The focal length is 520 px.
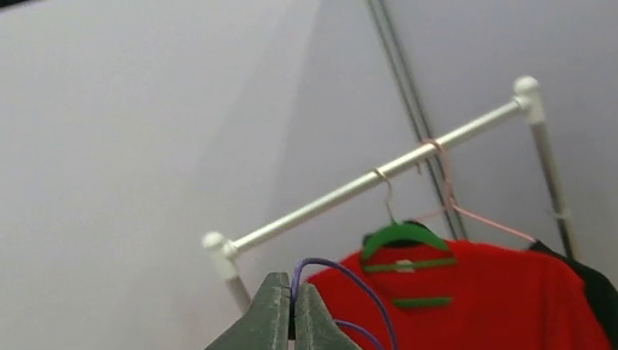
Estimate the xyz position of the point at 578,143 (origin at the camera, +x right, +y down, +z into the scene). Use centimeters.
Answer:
(45.6, -5.2, 90.4)

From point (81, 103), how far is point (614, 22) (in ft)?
2.555

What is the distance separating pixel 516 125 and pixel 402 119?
0.740 ft

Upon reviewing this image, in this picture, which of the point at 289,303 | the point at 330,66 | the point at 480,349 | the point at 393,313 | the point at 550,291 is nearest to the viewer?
the point at 289,303

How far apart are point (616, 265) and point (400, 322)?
45.7 cm

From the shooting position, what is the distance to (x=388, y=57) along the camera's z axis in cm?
108.7

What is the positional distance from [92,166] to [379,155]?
548 mm

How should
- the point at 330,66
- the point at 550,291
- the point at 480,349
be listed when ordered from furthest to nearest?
the point at 330,66 → the point at 480,349 → the point at 550,291

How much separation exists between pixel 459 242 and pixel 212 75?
467 millimetres

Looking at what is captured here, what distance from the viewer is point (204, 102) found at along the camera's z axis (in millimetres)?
849

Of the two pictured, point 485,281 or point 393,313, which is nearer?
point 485,281

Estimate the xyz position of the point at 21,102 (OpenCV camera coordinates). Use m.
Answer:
(-0.387, -0.097, 0.700)

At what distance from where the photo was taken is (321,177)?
3.190 ft

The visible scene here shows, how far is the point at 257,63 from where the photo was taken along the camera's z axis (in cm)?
90.9

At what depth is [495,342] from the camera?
70.9 cm

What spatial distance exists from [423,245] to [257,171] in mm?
323

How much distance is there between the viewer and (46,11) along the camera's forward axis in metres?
0.728

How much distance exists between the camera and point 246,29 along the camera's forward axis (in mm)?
903

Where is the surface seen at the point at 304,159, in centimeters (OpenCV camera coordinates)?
(-0.9, -2.7, 95.3)

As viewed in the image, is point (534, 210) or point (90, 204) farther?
point (534, 210)

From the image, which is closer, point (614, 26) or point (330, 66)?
point (614, 26)

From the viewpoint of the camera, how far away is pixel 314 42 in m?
0.983

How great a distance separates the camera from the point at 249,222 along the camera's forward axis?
2.891 feet
